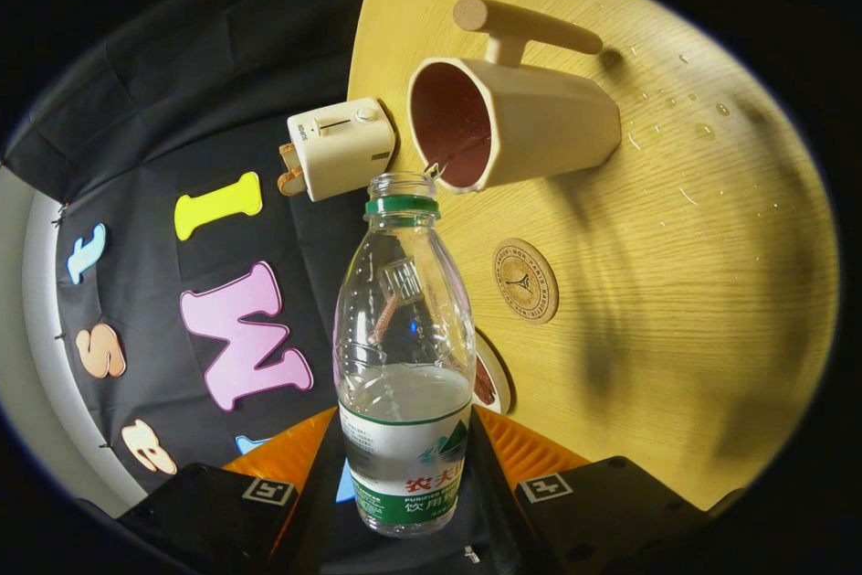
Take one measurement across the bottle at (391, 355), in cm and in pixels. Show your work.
Actual size ≈ 5.5 cm
Endpoints: (333, 355), (475, 355)
Size in pixels = 475 − 333 = 142 px
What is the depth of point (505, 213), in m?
0.268
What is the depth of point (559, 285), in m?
0.233
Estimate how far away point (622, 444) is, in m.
0.189
